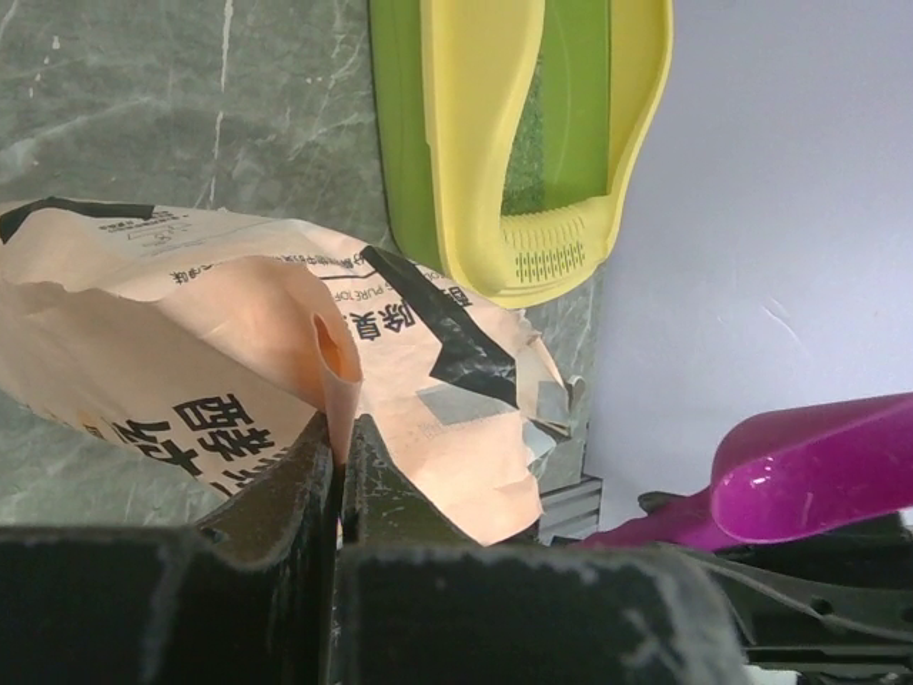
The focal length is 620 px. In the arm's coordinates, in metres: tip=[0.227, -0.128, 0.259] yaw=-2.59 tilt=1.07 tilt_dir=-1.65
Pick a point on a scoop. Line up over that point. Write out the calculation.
Scoop: pixel (822, 467)
Spot straight below the gripper: (10, 342)
Offset right in the picture ≈ 0.206 m
Offset up in the picture ≈ -0.042 m
Picture right, in the arm's axes = (cos(yaw), sin(yaw)) = (cos(-2.59), sin(-2.59)) = (-0.852, -0.524)
Picture up, in the arm's axes = (-sin(yaw), cos(yaw)) = (0.524, -0.852)
Move = offset right × picture right + offset up × picture up = 0.206 × (-0.852, -0.524) + (-0.042) × (0.524, -0.852) = (-0.198, -0.072) m
New position = tip + move = (0.227, -0.128) + (-0.198, -0.072) = (0.029, -0.200) m
Length of the move = √((-0.198)² + (-0.072)²) = 0.211 m
Lined up to begin with (within 0.02 m)? 0.211 ≥ 0.02, so no
